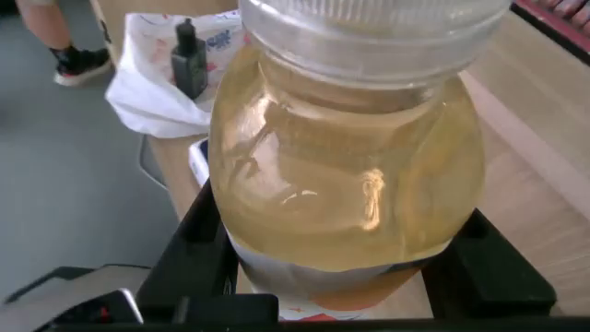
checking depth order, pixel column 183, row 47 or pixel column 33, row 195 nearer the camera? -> pixel column 183, row 47
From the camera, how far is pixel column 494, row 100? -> 31.2cm
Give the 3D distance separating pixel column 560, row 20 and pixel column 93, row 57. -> 180.0cm
